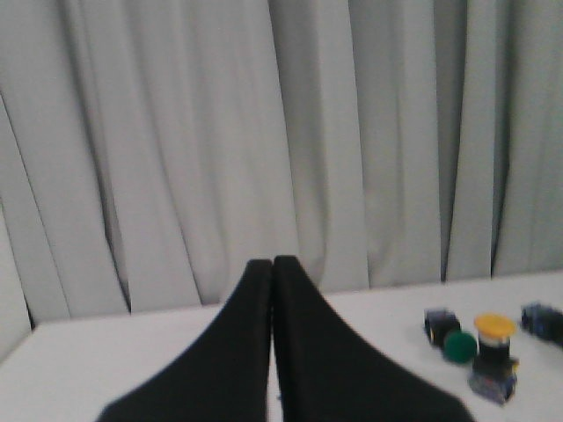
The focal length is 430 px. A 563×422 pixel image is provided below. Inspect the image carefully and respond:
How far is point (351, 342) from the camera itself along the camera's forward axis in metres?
0.08

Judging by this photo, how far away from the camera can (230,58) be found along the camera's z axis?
59.0 cm

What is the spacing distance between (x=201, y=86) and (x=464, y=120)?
1.234ft

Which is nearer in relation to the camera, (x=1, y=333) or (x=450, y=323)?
(x=450, y=323)

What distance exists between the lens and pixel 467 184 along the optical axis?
0.65 meters

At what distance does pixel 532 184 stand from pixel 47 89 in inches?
28.05

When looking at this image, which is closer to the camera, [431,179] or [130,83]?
[130,83]

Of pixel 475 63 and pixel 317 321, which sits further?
pixel 475 63

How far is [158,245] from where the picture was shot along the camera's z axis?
2.140 ft

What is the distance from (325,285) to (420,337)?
0.18 m

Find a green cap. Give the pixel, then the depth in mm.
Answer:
[459,347], 492 mm

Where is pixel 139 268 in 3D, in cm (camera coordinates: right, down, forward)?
(-21.7, 11.7, 65.9)

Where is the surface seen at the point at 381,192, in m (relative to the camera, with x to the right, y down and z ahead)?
(0.153, 0.001, 0.664)

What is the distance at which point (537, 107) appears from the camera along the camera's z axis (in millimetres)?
623

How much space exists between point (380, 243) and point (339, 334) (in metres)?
0.63

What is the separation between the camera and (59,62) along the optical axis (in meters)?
0.59

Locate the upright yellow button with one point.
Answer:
[494,328]

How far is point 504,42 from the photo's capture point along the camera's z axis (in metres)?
0.62

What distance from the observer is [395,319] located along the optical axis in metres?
0.61
